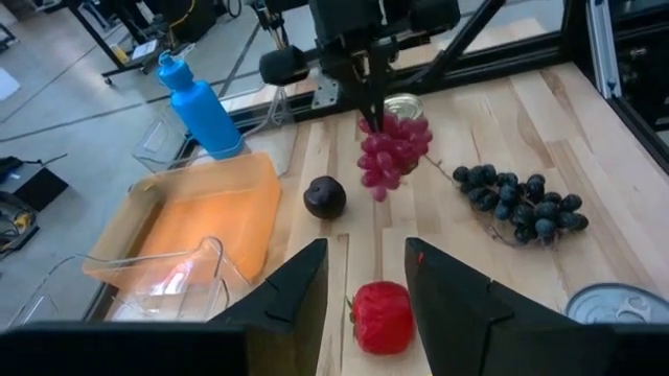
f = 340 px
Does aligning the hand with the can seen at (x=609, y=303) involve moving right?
yes
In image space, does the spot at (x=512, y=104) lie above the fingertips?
yes
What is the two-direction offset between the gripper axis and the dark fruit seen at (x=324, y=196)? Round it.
1 inch left; 4 inches down
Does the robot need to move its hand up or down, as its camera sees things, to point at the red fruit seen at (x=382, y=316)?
down
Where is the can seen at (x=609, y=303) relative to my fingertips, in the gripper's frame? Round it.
9 inches right, 5 inches down, 5 inches forward
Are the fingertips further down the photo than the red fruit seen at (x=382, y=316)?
no
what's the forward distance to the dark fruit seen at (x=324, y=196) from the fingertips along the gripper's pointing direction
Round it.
13 inches
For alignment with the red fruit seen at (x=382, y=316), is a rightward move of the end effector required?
yes
